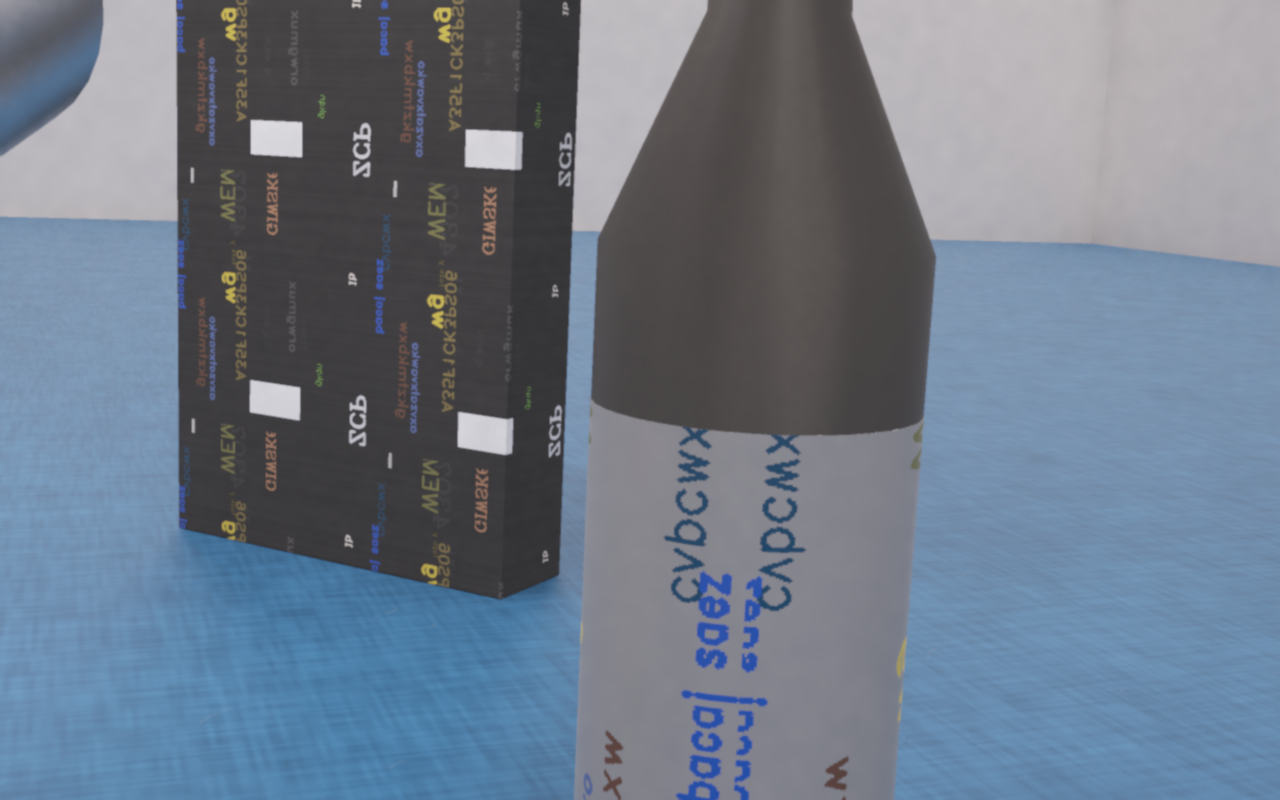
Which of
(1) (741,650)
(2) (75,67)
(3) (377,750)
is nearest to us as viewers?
(2) (75,67)

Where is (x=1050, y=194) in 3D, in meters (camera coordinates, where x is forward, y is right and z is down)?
(3.992, 1.088, -0.545)

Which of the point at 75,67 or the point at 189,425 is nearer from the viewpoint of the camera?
the point at 75,67

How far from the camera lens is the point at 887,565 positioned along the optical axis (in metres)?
0.326

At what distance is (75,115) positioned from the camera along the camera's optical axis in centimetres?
312.2

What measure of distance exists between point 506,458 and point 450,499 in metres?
0.038

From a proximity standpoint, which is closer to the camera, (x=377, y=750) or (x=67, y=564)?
(x=377, y=750)

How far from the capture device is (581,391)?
126.9 centimetres

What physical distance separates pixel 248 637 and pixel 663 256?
0.374m

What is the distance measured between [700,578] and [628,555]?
0.72 inches

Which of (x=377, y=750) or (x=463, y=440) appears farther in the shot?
(x=463, y=440)

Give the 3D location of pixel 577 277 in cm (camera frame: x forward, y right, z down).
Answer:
(233.0, -9.7, -19.0)

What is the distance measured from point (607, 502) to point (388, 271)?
0.388 m

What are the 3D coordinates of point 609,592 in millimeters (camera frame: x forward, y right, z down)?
(331, -7, 42)

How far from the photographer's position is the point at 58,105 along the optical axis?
223mm

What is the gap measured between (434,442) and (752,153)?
408 mm

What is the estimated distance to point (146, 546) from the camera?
0.746 metres

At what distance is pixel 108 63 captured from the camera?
3127mm

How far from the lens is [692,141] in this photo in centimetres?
31.5

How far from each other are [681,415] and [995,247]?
3.480 meters

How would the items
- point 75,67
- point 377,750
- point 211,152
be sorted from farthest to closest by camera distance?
point 211,152, point 377,750, point 75,67

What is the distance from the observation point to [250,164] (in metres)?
0.726

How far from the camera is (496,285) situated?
2.181 feet
